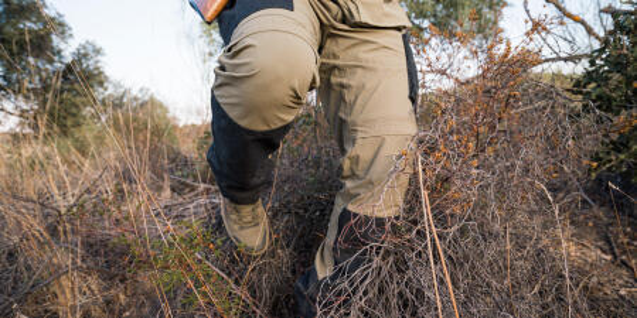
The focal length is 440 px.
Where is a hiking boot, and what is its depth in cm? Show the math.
Pixel: (247, 225)
Edges: (224, 198), (266, 249)
Size in pixels = √((266 - 224)² + (249 - 198)²) = 66 px
Real size ≈ 18.0 cm
Distance = focal length · real size / size in pixels = 440 · 18.0 / 66 = 120.0 cm
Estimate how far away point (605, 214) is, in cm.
148.6
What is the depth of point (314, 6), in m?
1.001
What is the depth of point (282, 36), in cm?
86.6
